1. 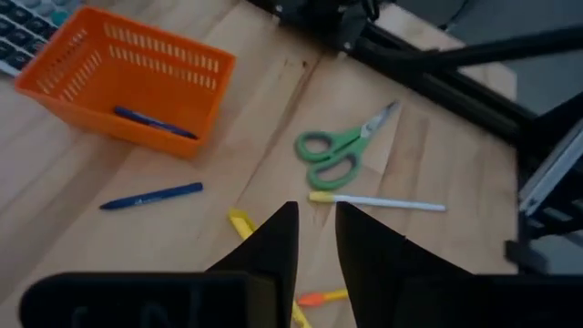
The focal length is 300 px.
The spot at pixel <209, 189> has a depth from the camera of 294 mm.
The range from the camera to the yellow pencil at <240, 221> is 279 mm.
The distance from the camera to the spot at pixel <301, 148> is 336 mm.
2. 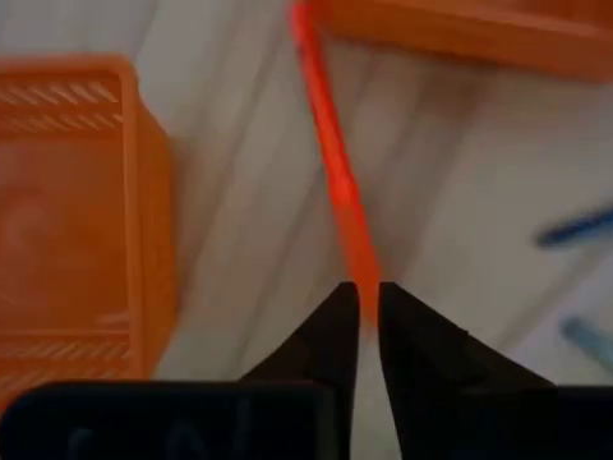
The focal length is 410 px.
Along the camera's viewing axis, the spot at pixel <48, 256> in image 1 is 233 mm out.
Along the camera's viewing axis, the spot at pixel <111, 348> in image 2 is 180 mm out.
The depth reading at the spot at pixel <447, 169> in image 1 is 397 mm.
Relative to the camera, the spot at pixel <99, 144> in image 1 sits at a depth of 282 mm.
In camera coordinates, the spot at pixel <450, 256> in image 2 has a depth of 175 mm.
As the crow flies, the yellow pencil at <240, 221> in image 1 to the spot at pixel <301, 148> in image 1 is 110 mm.
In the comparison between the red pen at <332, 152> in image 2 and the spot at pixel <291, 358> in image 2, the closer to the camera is the spot at pixel <291, 358> in image 2.
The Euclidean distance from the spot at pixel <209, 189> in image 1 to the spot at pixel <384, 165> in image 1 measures 213 mm.
